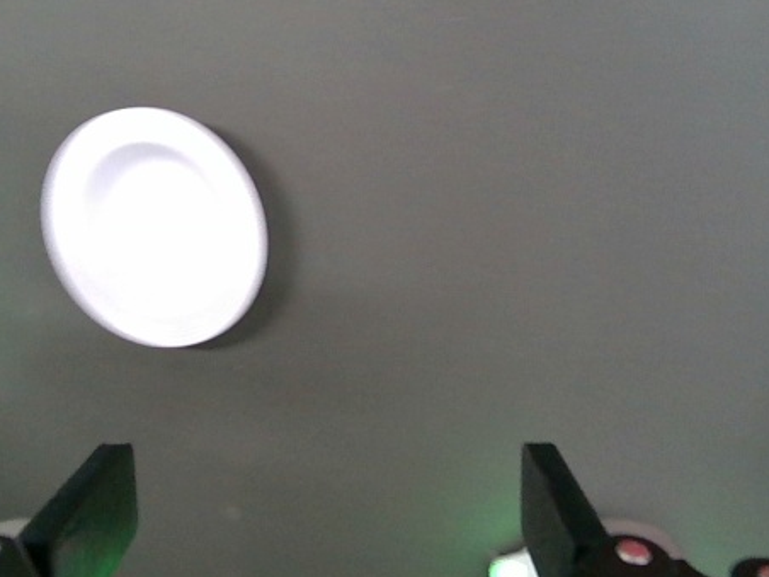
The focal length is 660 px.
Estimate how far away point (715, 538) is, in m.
0.545
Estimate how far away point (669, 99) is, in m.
0.480
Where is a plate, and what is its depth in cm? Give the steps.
Position in the image: (152, 210)
Opposite edges: (153, 109), (153, 344)
Size in the image = 344 − 109 = 235 px
Physical size ≈ 21.7 cm
Distance = focal length × physical size ÷ size in the image = 660 × 21.7 ÷ 235 = 60.9 cm
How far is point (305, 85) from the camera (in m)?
0.556
